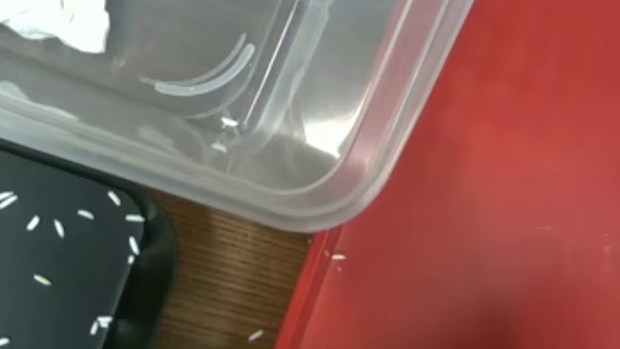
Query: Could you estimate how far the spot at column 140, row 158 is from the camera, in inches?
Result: ~4.9 inches
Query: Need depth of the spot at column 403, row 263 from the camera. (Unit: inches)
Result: ~9.8 inches
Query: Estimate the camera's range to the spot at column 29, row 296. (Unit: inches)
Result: ~8.1 inches
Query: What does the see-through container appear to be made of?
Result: It appears to be made of clear plastic.
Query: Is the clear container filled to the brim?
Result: No, most of the clear container that can be seen is empty.
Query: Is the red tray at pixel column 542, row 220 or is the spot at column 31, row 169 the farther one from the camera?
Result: The red tray at pixel column 542, row 220
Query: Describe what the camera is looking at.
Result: A clear container sits at the top of the view, with a flat red surface to the right and a black item with rounded corners at the lower left. Small white grains that look like rice are scattered on the black item, and a few lie elsewhere. A strip of brown wood-grain surface shows between the objects.
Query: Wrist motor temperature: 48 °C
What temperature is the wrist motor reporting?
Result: The wrist motor is reporting 48 °C.
